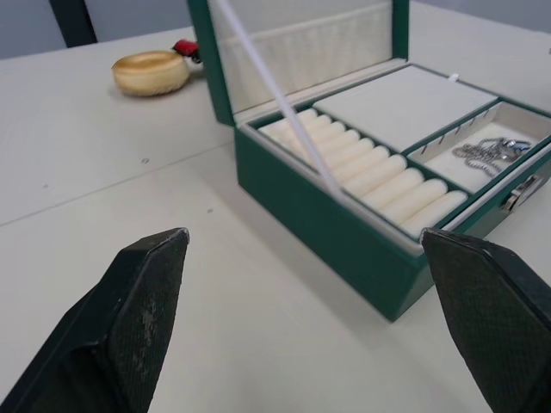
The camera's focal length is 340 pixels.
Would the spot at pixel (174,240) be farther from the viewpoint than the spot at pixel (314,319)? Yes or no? No.
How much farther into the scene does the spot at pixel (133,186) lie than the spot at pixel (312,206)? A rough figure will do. The spot at pixel (133,186) sits 75 mm further back.
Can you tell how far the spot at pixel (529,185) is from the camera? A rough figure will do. Depth: 226 mm.
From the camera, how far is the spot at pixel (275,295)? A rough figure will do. I'd say 220 mm.
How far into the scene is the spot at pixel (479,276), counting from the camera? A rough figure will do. It's about 74 mm away.
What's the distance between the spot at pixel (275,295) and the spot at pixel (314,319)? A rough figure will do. Looks like 30 mm.
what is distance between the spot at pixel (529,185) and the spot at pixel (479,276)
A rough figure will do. Approximately 200 mm.
